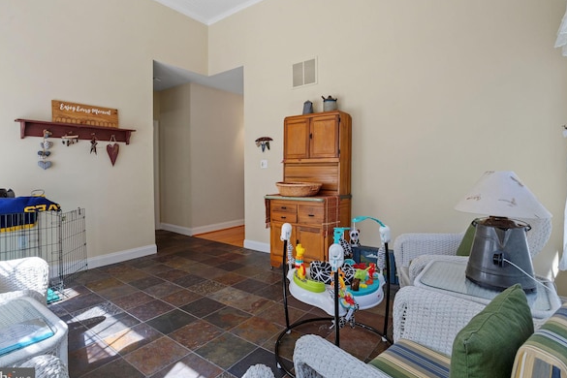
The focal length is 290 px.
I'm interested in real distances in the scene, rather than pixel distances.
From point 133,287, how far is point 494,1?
445 centimetres

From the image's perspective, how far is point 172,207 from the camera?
5.73 meters

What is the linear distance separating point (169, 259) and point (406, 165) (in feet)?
10.6

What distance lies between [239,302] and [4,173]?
2.75 metres

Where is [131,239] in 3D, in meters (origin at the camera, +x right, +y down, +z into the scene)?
(-2.10, 0.70, 4.02)

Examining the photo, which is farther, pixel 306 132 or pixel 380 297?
pixel 306 132

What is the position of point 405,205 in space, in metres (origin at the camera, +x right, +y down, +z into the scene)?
(1.34, 0.18, 3.25)

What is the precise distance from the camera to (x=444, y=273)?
5.59 ft

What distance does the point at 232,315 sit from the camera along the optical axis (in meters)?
2.45

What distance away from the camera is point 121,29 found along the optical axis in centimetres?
377

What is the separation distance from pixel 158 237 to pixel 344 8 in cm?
459

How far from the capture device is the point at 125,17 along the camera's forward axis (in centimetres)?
380

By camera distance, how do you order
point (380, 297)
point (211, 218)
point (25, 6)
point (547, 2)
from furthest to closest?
point (211, 218) > point (25, 6) > point (547, 2) > point (380, 297)

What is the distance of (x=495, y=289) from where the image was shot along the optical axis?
1.44 metres

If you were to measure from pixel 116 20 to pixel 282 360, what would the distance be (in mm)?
4325

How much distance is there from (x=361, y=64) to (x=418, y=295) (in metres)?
2.90

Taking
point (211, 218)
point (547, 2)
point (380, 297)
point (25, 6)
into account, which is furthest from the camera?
point (211, 218)

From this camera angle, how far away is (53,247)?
326cm

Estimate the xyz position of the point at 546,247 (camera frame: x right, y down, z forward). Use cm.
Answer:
(225, 50, 257)

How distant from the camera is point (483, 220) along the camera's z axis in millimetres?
1573

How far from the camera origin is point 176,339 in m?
2.09

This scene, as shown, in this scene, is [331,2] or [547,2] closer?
[547,2]
